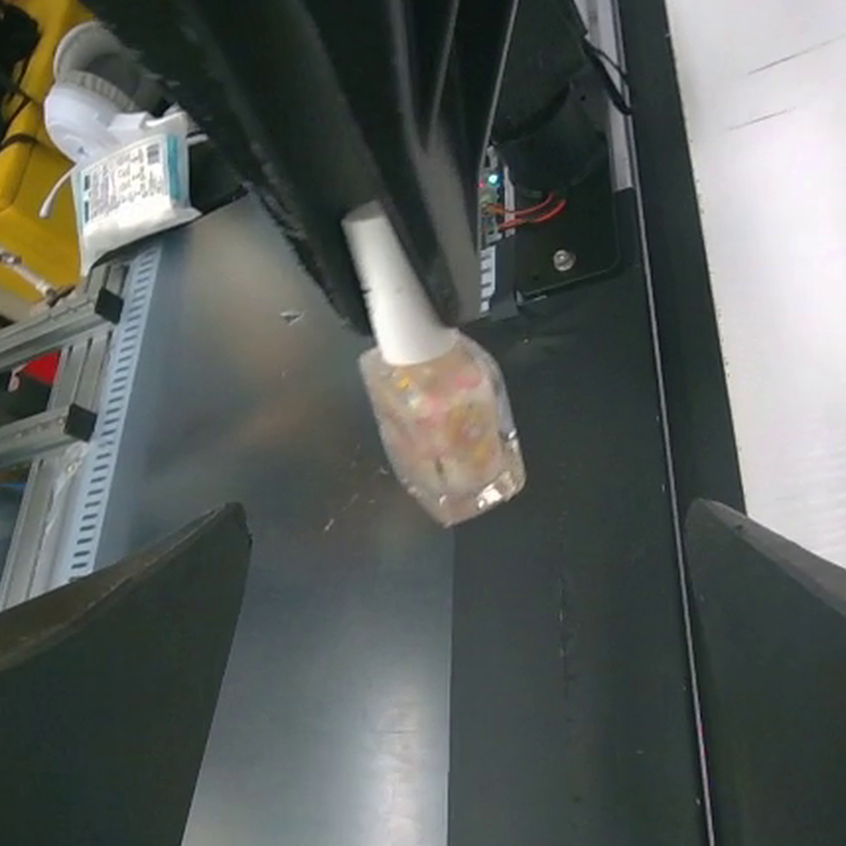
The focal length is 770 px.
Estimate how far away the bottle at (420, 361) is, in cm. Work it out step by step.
Actual size: about 2.5 cm
Edges: (363, 379), (476, 344)
Size in pixels = sqrt((476 - 363)^2 + (379 - 344)^2) = 118 px
Distance from the camera = focal length * actual size / size in pixels = 770 * 2.5 / 118 = 16.3 cm
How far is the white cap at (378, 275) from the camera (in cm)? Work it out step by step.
Actual size: about 3.1 cm
Edges: (346, 220), (427, 359)
Size in pixels = sqrt((427 - 346)^2 + (359 - 220)^2) = 161 px
Distance from the camera = focal length * actual size / size in pixels = 770 * 3.1 / 161 = 14.8 cm
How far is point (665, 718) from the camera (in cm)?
35.9
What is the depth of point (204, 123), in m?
0.12
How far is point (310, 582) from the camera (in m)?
0.49
